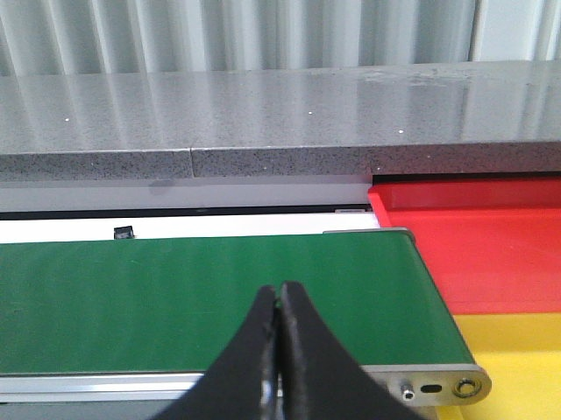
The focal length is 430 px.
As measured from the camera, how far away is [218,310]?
29.3 centimetres

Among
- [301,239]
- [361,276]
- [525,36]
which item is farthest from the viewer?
[525,36]

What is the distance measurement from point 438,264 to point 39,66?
3.702ft

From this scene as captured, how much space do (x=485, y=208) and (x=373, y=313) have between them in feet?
1.075

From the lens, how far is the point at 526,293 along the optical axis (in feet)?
1.291

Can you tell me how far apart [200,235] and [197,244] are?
0.530 ft

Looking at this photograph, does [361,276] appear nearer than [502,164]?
Yes

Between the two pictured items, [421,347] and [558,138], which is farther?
[558,138]

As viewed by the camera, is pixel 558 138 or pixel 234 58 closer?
pixel 558 138

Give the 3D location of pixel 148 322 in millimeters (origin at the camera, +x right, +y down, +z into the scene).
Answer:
(-85, 81, 286)

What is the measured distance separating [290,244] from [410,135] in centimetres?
26.1

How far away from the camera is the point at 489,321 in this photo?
32.9 centimetres

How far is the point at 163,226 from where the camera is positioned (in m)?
0.555

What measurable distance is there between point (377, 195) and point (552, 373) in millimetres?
268

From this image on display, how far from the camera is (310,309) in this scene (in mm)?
97

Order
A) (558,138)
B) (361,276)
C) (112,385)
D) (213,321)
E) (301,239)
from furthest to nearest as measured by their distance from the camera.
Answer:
(558,138), (301,239), (361,276), (213,321), (112,385)

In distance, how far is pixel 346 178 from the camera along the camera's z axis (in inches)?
21.35

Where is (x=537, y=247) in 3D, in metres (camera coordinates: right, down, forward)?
(0.276, 0.050, 0.463)

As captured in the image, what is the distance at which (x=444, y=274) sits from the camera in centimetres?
42.5

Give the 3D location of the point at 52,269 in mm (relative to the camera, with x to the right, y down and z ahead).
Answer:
(-179, 56, 345)

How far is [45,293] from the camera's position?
31.9cm

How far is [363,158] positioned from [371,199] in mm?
52

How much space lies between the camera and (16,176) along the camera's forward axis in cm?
54.4
